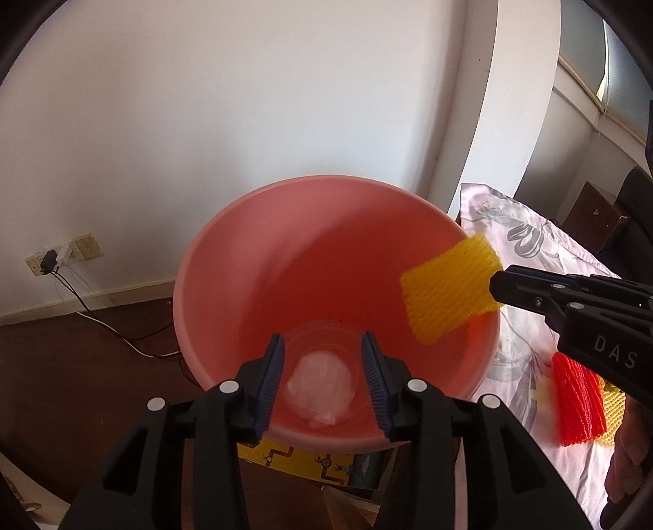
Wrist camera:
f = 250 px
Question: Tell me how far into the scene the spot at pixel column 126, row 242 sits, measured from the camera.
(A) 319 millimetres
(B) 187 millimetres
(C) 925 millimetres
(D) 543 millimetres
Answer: D

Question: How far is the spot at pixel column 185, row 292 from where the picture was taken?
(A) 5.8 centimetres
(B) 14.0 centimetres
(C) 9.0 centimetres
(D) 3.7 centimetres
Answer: B

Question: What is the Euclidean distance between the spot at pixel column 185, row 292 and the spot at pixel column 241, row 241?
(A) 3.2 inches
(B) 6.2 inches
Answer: A

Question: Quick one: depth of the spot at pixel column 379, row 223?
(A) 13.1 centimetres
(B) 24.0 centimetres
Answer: B

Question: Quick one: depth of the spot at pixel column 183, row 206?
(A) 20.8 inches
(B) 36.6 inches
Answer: A

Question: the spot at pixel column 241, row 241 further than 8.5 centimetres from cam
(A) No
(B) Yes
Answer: B

